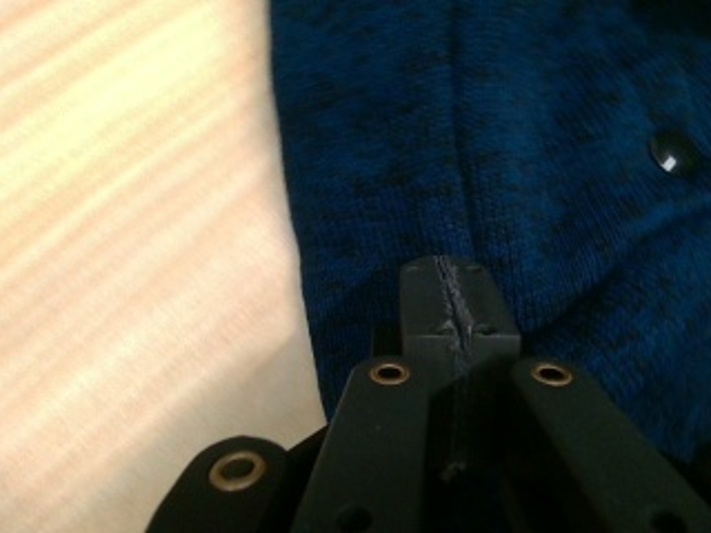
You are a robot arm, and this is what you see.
Q: Report the depth value at point (649, 125). Roughly is fine.
A: Its depth is about 111 mm.
Q: In this picture, how far from the camera is point (465, 169)? Roughly is fine.
A: Maybe 97 mm.
Q: Depth check: which is nearer the camera, point (134, 58) or point (632, 243)?
A: Point (632, 243) is closer.
Q: Give me the depth of point (72, 325). Roughly is fine.
A: It's roughly 115 mm from the lens.
